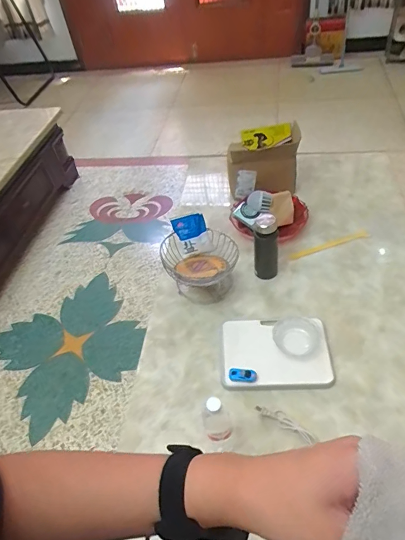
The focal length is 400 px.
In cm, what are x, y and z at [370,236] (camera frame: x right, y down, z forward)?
(60.3, -12.1, 143.5)

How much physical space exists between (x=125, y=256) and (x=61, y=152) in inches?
39.00

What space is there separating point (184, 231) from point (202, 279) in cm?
20.5

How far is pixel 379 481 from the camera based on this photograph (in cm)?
24.3

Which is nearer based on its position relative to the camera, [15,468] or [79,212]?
[15,468]

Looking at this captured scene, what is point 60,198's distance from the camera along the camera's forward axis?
2.549 meters

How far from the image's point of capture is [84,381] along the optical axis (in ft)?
5.508

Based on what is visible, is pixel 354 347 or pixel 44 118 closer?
pixel 354 347

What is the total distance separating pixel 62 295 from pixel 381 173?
5.266 feet

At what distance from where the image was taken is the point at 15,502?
1.081ft

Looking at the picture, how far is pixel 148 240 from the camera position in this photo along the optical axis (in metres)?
2.279

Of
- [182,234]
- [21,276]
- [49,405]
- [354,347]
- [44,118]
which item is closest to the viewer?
[354,347]

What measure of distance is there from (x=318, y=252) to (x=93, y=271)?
1.225 m

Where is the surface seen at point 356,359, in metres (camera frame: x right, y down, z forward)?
(0.429, 0.249, 1.109)

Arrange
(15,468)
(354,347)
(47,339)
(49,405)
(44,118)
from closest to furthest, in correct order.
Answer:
(15,468) → (354,347) → (49,405) → (47,339) → (44,118)

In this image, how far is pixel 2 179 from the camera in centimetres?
200.1

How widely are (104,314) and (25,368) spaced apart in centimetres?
41.2

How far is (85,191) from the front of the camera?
2608 millimetres

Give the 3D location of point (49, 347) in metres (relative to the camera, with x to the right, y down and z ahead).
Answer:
(-0.697, 0.356, 1.825)

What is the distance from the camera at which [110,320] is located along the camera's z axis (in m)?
1.908

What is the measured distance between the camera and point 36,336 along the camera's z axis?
1870 mm

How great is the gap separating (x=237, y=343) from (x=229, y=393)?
145 mm

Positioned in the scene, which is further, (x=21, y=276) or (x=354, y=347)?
(x=21, y=276)
